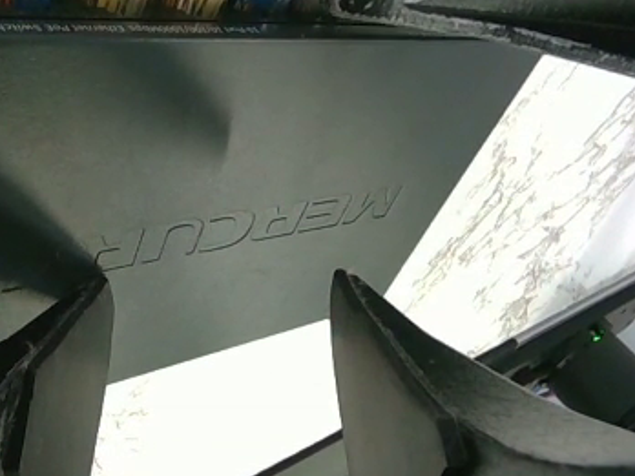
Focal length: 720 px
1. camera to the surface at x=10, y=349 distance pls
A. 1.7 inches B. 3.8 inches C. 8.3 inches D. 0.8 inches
B. 3.8 inches
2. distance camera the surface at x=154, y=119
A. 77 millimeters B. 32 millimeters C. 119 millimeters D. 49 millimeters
C. 119 millimeters
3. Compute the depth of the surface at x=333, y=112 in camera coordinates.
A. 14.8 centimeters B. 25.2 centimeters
A. 14.8 centimeters
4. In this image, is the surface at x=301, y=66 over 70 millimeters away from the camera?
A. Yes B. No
A. Yes
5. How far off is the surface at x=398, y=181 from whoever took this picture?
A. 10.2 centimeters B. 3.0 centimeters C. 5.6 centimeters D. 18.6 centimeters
D. 18.6 centimeters
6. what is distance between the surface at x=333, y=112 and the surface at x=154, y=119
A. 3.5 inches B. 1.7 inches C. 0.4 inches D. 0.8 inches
B. 1.7 inches
